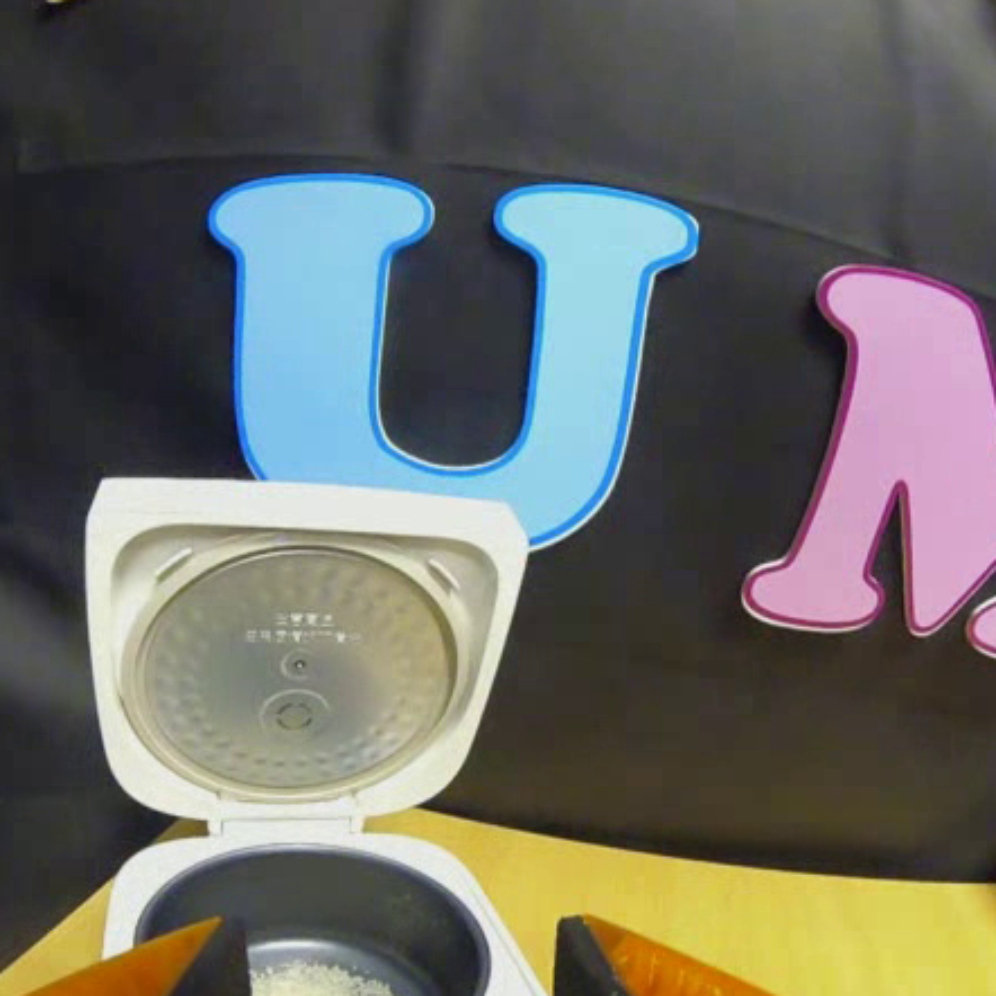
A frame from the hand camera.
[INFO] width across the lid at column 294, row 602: 221 millimeters
